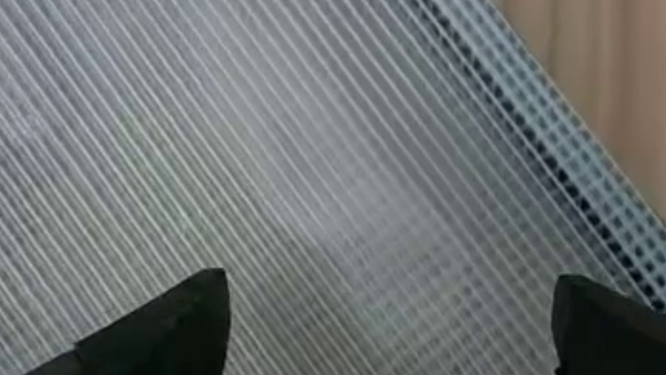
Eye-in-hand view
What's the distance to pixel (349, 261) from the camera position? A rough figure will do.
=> 12cm
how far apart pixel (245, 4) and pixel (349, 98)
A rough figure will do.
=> 3cm
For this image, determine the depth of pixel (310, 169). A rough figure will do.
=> 13cm
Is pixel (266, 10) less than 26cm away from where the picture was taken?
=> yes
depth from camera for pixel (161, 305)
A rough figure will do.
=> 9cm
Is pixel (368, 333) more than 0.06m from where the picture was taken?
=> yes
